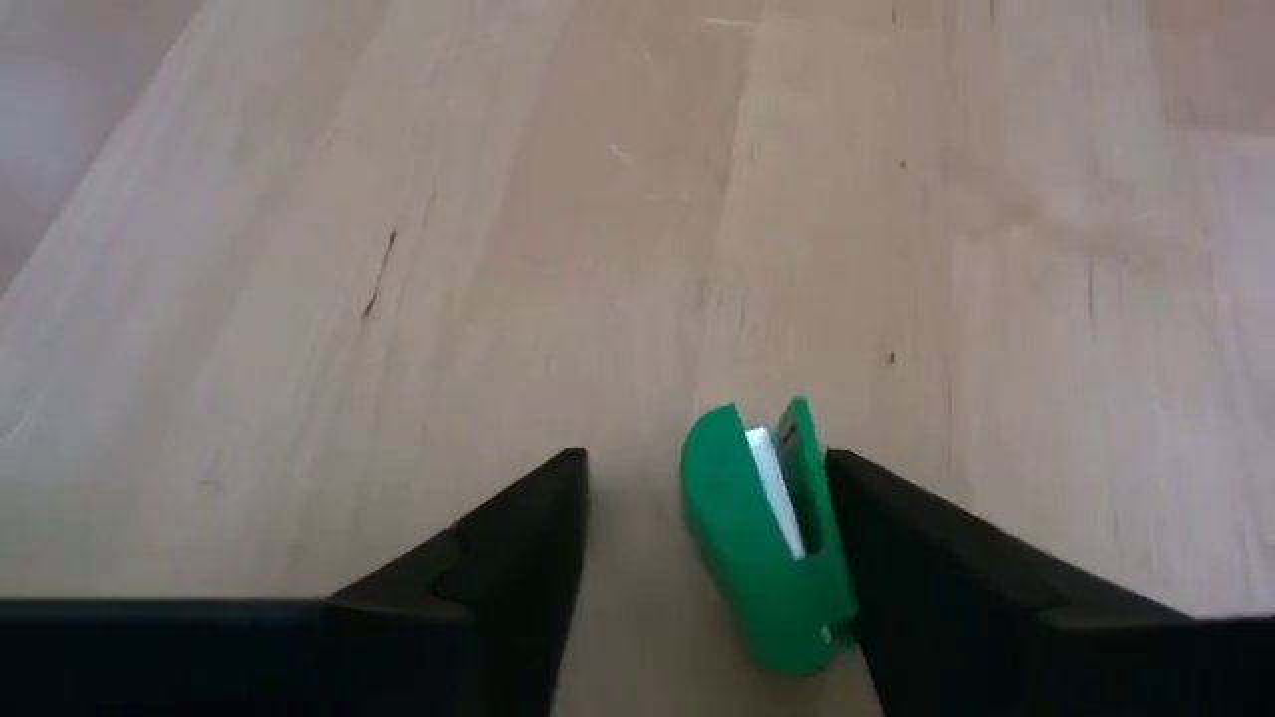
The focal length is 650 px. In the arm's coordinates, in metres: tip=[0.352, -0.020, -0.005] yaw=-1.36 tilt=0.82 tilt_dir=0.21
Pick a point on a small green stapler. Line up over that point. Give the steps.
Small green stapler: at (764, 536)
Spot straight below the gripper: (703, 477)
Offset right in the image ~ 0.007 m
Offset up in the image ~ -0.013 m
Image right, in the arm's axes = (cos(yaw), sin(yaw)) = (cos(-1.36), sin(-1.36)) = (0.209, -0.978)
Image up, in the arm's axes = (-sin(yaw), cos(yaw)) = (0.978, 0.209)
Move = offset right * image right + offset up * image up = 0.007 * (0.209, -0.978) + (-0.013) * (0.978, 0.209) = (-0.011, -0.010) m
Target = tip + move = (0.352, -0.020) + (-0.011, -0.010) = (0.341, -0.030) m
Length of the move = sqrt((-0.011)**2 + (-0.010)**2) = 0.015 m
Lined up before moving (within 0.02 m)? 0.015 < 0.02, so yes
